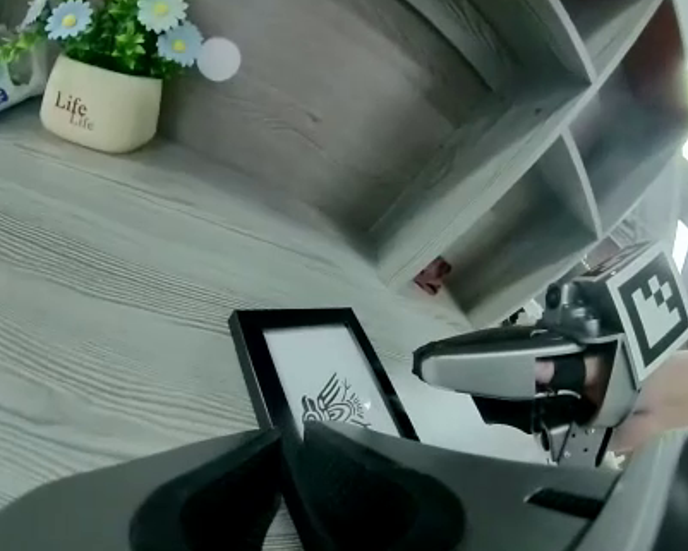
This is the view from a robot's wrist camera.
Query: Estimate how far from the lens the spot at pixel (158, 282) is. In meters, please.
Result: Roughly 0.140 m
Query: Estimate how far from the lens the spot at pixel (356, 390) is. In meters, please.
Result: Roughly 0.174 m
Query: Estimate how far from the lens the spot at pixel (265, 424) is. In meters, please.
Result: Roughly 0.122 m
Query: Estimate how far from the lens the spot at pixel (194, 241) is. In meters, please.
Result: Roughly 0.184 m
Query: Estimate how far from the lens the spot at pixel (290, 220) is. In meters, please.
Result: Roughly 0.307 m
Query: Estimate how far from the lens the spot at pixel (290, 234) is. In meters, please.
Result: Roughly 0.284 m
